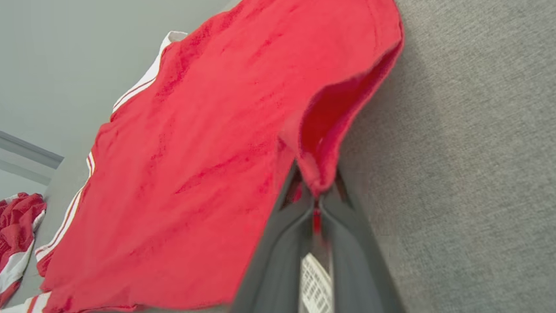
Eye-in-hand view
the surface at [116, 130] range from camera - 42.3 cm
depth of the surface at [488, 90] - 14.1 cm
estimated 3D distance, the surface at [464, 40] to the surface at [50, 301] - 33.4 cm
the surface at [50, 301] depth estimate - 26.0 cm
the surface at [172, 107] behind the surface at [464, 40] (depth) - 17.9 cm
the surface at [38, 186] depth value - 102.1 cm
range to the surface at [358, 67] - 18.7 cm
